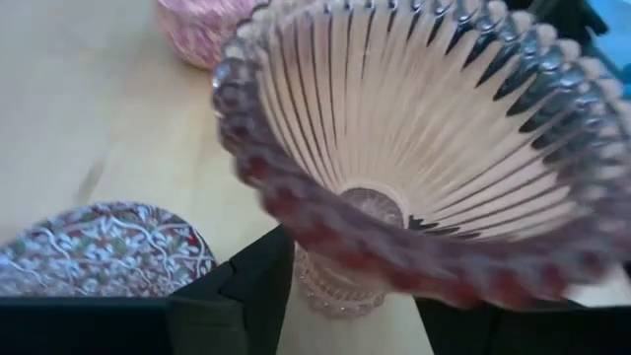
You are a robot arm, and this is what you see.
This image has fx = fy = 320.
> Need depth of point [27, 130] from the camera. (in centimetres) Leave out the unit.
14.5
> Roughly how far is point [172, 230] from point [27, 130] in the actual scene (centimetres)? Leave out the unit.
11.9
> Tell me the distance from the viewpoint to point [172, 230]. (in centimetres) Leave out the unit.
8.4
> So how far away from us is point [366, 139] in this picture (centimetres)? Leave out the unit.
10.5
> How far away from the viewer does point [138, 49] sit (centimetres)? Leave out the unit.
18.7
